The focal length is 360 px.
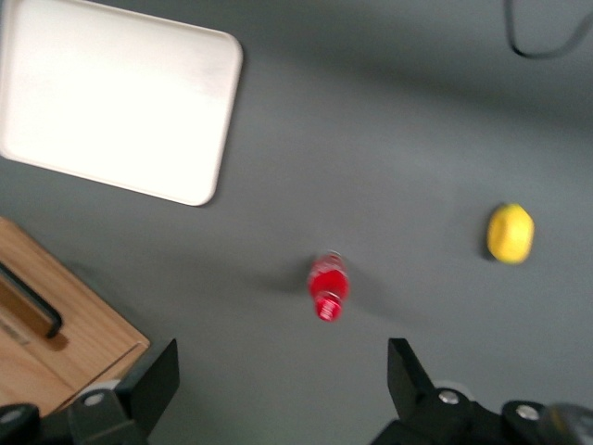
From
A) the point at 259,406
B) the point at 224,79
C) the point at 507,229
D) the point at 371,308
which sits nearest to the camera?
the point at 507,229

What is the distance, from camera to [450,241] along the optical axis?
1.841 feet

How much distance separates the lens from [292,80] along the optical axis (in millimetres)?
545

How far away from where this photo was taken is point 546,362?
0.576 meters

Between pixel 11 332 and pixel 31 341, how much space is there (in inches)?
1.03

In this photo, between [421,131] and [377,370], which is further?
[377,370]

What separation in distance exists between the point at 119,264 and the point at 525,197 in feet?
2.198

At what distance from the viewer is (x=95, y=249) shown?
610mm

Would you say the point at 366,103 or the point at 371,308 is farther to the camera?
the point at 371,308

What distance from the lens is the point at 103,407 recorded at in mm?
94

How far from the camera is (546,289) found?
0.560 m

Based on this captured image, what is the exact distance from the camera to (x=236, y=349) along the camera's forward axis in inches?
24.24

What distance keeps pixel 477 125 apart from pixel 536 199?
0.478 ft

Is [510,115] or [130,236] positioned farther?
[130,236]

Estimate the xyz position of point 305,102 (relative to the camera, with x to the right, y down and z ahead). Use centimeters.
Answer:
(0.7, -18.5, 54.8)

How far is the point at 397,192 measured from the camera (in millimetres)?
557

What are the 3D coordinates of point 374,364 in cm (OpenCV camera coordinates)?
(12.5, 23.9, 60.0)

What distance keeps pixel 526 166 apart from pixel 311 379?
1.597 ft

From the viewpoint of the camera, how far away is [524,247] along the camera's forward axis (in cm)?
50.5

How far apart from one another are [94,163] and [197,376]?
406mm

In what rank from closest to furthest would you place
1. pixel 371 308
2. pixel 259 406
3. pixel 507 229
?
pixel 507 229 < pixel 371 308 < pixel 259 406

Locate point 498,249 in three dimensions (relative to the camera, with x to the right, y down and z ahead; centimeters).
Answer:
(29.1, 4.0, 52.0)

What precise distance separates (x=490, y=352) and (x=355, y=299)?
0.782 ft
